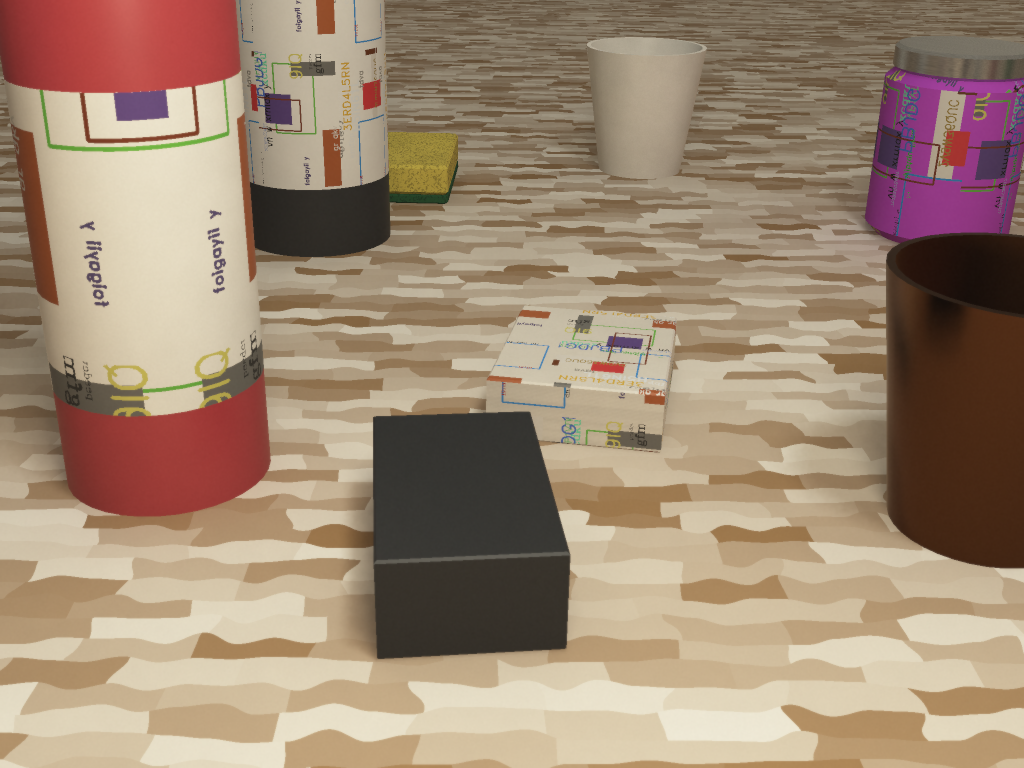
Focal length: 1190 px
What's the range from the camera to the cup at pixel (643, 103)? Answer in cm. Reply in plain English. Roughly 84.0cm from the viewpoint.
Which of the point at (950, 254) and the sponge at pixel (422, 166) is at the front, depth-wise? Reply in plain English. The point at (950, 254) is closer.
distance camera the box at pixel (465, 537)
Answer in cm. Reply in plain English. 35.2cm or so.
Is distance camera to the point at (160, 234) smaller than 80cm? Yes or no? Yes
